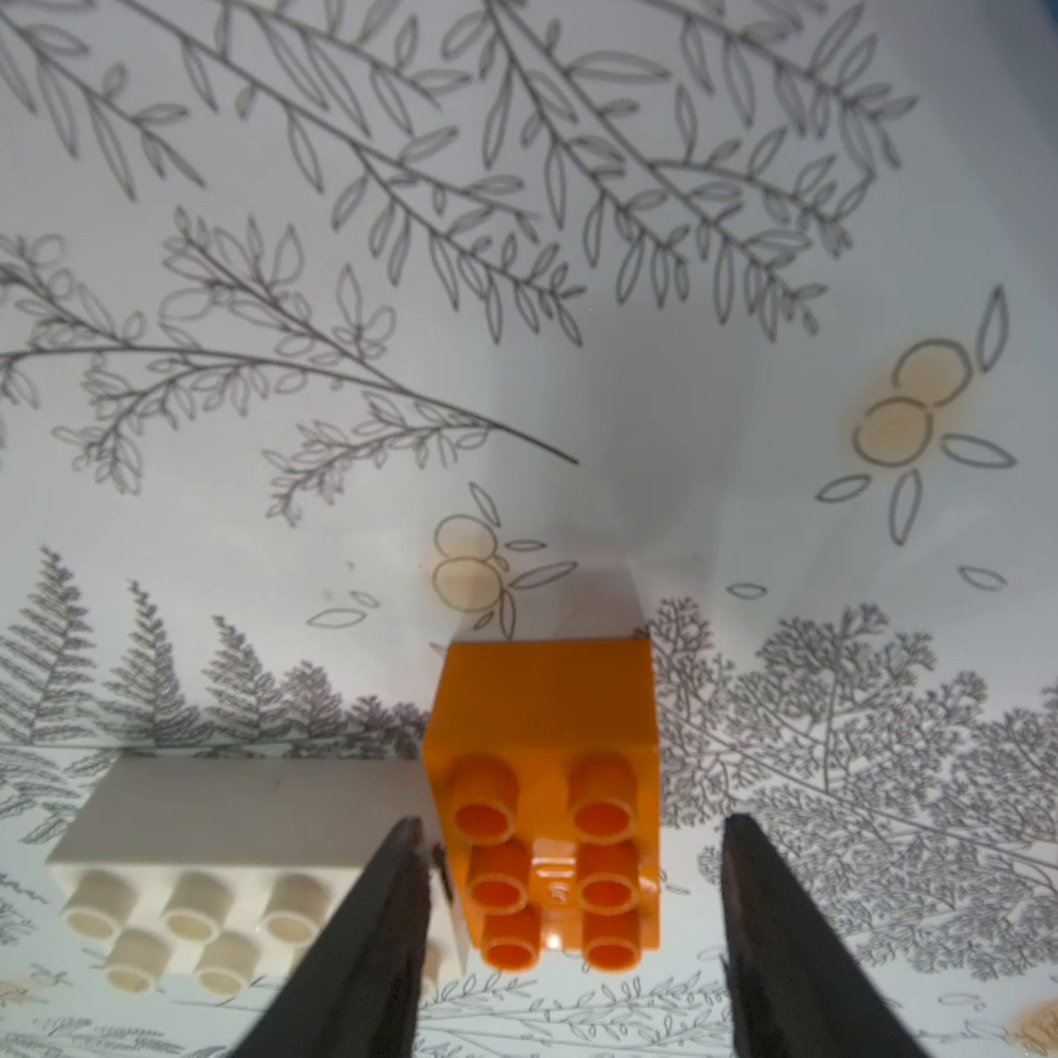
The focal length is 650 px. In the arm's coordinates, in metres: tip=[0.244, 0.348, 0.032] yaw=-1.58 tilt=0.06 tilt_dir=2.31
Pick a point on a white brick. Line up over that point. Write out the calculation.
White brick: pixel (239, 851)
Going straight down, the gripper lands at: (570, 851)
Offset right in the picture ~ -0.052 m
Offset up in the picture ~ -0.006 m
Picture right, in the arm's axes = (cos(yaw), sin(yaw)) = (cos(-1.58), sin(-1.58)) = (-0.009, -1.000)
Picture up, in the arm's axes = (-sin(yaw), cos(yaw)) = (1.000, -0.009)
Move = offset right * picture right + offset up * picture up = -0.052 * (-0.009, -1.000) + (-0.006) * (1.000, -0.009) = (-0.006, 0.052) m
New position = tip + move = (0.244, 0.348) + (-0.006, 0.052) = (0.238, 0.400) m
Distance to move = sqrt((-0.006)**2 + 0.052**2) = 0.052 m
Already lined up (within 0.02 m)? 0.052 >= 0.02, so no
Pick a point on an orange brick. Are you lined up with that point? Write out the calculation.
Orange brick: pixel (545, 800)
Going straight down, the gripper lands at: (570, 851)
Offset right in the picture ~ -0.003 m
Offset up in the picture ~ 0.012 m
Picture right, in the arm's axes = (cos(yaw), sin(yaw)) = (cos(-1.58), sin(-1.58)) = (-0.009, -1.000)
Picture up, in the arm's axes = (-sin(yaw), cos(yaw)) = (1.000, -0.009)
Move = offset right * picture right + offset up * picture up = -0.003 * (-0.009, -1.000) + 0.012 * (1.000, -0.009) = (0.012, 0.003) m
New position = tip + move = (0.244, 0.348) + (0.012, 0.003) = (0.256, 0.351) m
Distance to move = sqrt(0.012**2 + 0.003**2) = 0.012 m
Lined up (within 0.02 m)? 0.012 < 0.02, so yes
